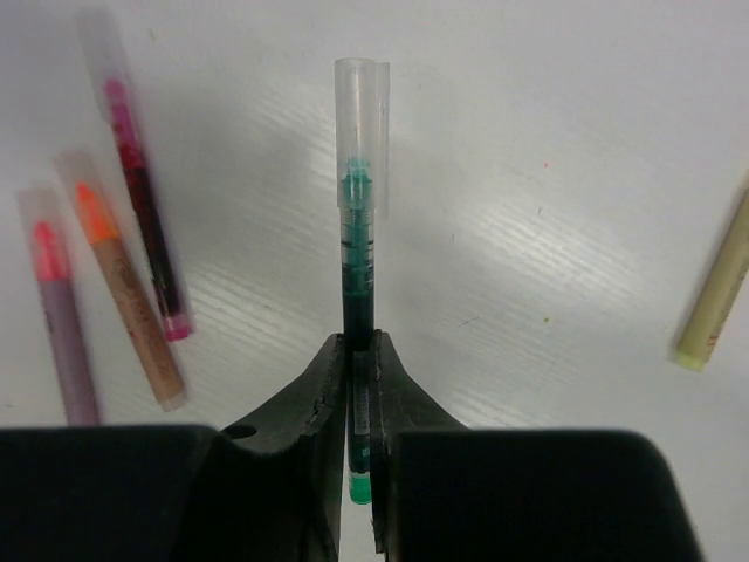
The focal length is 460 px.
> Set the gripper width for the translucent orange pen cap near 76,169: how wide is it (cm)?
around 1.2 cm
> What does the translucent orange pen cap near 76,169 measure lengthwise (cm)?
around 4.0 cm
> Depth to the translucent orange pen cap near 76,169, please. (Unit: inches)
around 7.7 in
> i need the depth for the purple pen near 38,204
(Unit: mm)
around 198 mm
